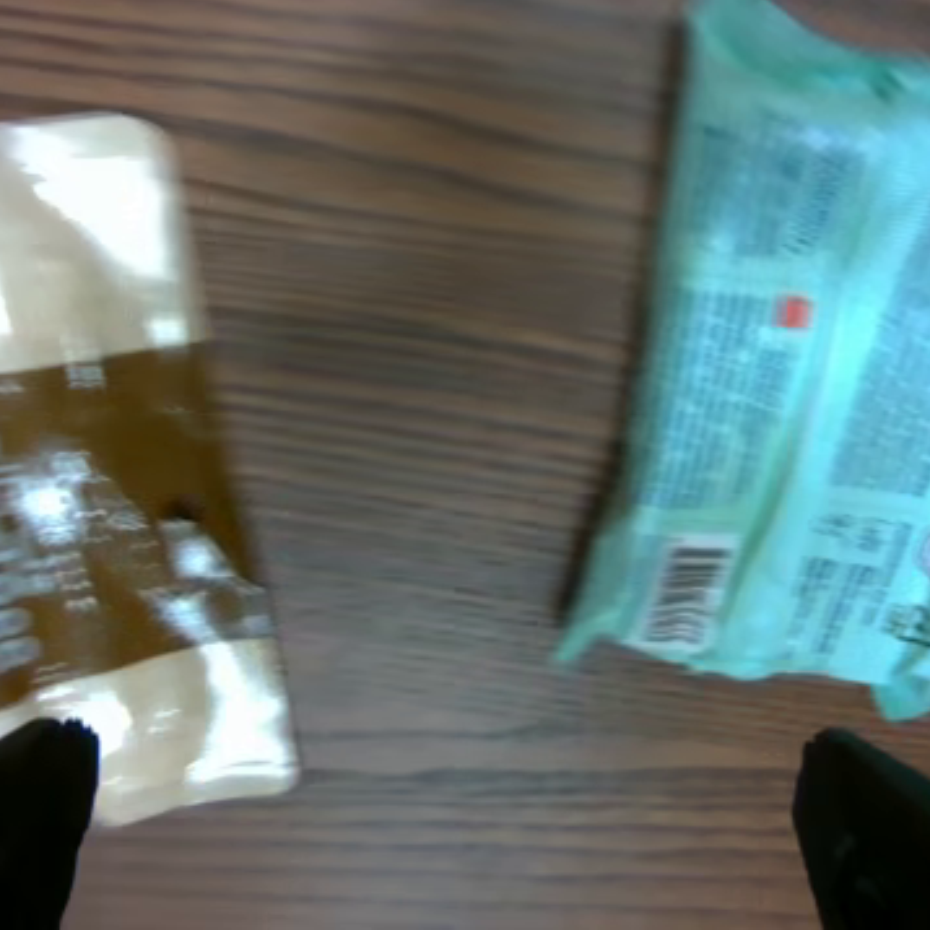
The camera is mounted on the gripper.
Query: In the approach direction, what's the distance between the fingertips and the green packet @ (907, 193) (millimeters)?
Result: Approx. 67 millimeters.
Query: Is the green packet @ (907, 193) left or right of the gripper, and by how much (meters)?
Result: Best guess: 0.073 meters to the right.
